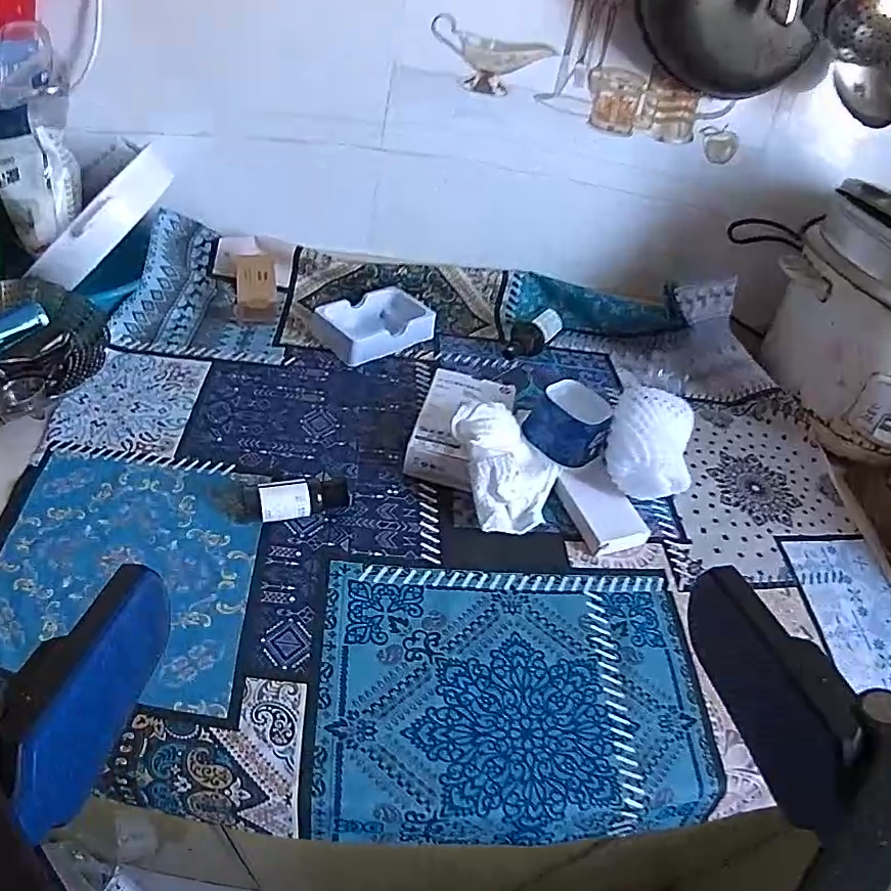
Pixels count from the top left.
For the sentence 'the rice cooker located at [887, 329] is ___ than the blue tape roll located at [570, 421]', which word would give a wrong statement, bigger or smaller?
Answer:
Smaller.
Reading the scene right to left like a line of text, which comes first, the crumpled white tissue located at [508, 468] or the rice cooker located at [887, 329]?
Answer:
The rice cooker.
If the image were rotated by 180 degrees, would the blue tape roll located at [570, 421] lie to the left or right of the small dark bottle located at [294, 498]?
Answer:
Left.
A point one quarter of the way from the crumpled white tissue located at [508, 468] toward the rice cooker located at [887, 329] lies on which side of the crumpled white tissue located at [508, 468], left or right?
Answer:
Right.
